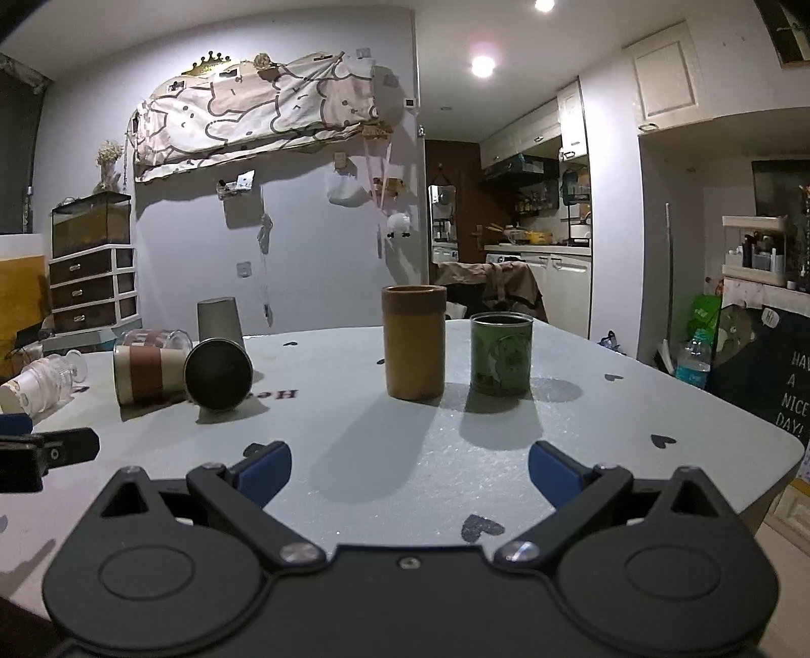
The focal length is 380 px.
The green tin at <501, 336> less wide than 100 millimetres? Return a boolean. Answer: True
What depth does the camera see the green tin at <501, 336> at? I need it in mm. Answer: 401 millimetres
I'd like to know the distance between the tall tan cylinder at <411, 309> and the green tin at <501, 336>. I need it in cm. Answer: 10.2 centimetres
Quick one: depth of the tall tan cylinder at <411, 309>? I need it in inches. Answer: 15.6 inches
